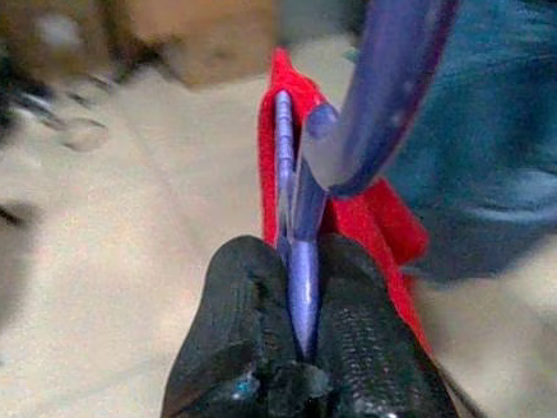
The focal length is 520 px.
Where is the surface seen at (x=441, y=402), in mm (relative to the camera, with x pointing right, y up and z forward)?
(19, -23, 62)

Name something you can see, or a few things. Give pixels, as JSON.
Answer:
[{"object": "purple hanger", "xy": [377, 111]}]

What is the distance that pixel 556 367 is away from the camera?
951 millimetres

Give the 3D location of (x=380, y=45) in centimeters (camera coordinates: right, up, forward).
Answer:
(1.1, 1.9, 6.0)

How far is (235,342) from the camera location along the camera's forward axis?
0.063 m

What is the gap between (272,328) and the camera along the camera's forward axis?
0.066 meters

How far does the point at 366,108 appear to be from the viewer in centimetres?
6.1

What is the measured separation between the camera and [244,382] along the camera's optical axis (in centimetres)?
5.8

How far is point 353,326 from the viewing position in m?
0.067

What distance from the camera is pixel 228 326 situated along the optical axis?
66 mm

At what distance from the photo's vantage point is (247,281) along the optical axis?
73 millimetres

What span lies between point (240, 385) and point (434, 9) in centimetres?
4.7
